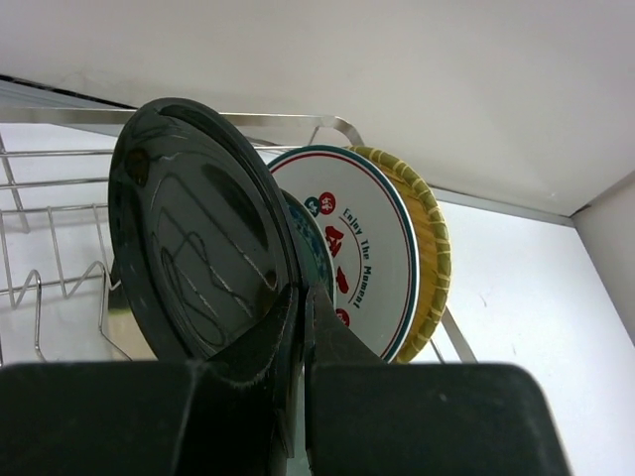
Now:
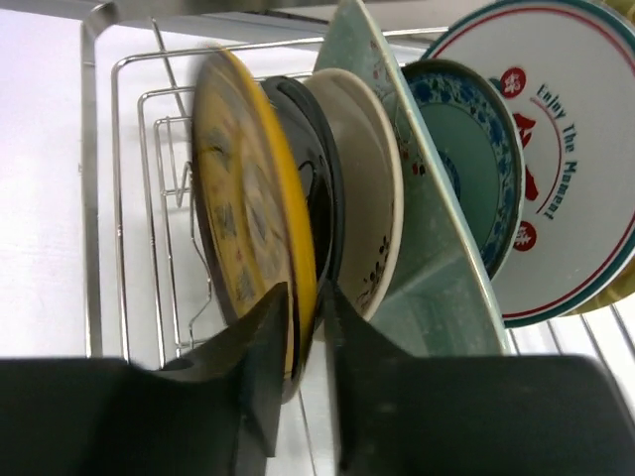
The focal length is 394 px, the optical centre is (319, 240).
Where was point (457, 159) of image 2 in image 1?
hidden
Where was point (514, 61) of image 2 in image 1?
[327, 188]
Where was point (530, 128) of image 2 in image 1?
[340, 239]
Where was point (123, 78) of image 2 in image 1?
out of view
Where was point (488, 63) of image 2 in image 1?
[309, 187]
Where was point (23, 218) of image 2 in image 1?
out of view
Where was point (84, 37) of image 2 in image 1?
out of view
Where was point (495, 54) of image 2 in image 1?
[313, 180]
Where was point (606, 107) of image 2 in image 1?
[384, 232]
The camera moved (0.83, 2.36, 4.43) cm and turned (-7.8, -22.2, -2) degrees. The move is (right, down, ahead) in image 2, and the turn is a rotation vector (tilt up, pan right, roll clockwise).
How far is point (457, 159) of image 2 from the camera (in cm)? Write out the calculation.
In image 1: hidden, so can't triangulate
Estimated depth ≈ 21.2 cm
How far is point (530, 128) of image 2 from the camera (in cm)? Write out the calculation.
In image 1: (340, 239)
Lens distortion: small
Corrected for the turn = (340, 239) rotated by (7.8, 22.2, 2) degrees = (507, 185)
Shift in y = 185 - 128 = 57 px
Pixels from centre = 185 - 240 = -55 px
Depth = (focal length × move down - pixels from centre × move ahead) / shift = (394 × 2.36 - (-55) × 4.43) / 57 = (929.84 - (-243.65)) / 57 = 1173.49 / 57 = 20.6 cm
